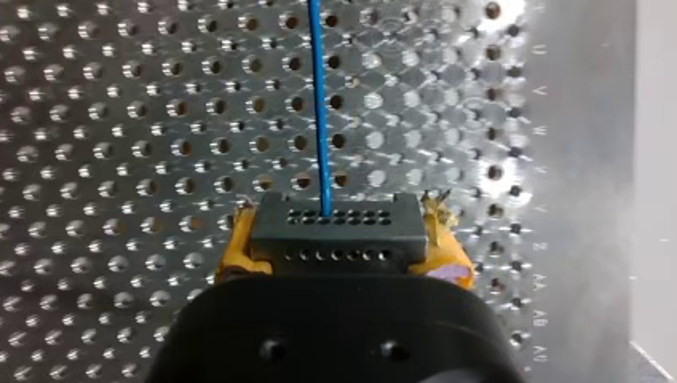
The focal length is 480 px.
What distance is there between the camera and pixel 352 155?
0.247 metres

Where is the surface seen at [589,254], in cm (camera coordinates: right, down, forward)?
(13.3, 3.0, 25.3)

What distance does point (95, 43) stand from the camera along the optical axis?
0.240 metres

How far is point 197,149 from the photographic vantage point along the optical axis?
9.71 inches

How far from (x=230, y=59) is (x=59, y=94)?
0.089m

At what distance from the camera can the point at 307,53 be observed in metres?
0.239

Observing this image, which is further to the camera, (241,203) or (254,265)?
(241,203)

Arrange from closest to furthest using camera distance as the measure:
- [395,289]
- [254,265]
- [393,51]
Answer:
[395,289]
[254,265]
[393,51]

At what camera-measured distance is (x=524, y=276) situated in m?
0.255

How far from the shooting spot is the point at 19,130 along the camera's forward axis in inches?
9.68

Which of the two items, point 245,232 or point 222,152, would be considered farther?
point 222,152

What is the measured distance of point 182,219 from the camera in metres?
0.252

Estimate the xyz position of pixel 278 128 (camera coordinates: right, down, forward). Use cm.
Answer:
(-3.0, -3.5, 24.5)

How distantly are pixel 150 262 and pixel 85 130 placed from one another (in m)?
0.076

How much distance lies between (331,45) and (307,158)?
58 mm

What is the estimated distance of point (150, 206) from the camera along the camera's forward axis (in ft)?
0.823

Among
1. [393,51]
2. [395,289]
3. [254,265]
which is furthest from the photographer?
[393,51]

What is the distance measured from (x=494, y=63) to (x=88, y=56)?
0.667 feet

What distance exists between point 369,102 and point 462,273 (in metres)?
0.143

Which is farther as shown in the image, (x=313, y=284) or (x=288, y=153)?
(x=288, y=153)

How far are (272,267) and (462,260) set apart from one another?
0.155ft

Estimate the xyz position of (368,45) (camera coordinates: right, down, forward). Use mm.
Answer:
(15, -76, 239)

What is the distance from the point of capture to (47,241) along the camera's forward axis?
0.254 metres
